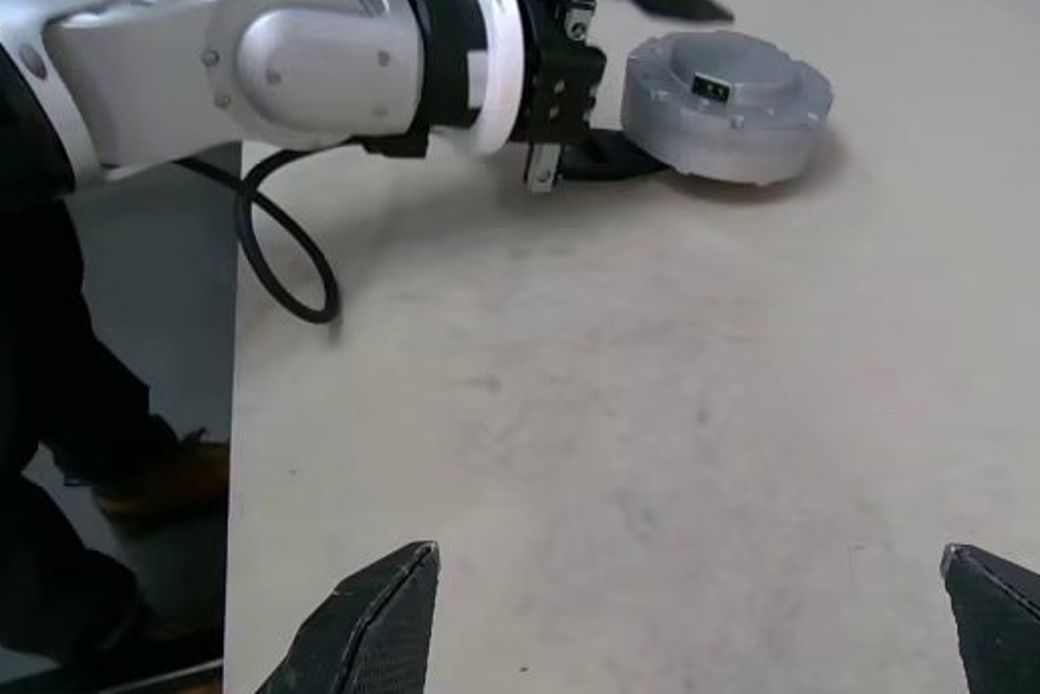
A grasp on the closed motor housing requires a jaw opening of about 84 mm.
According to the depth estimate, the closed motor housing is 316 mm from the camera.
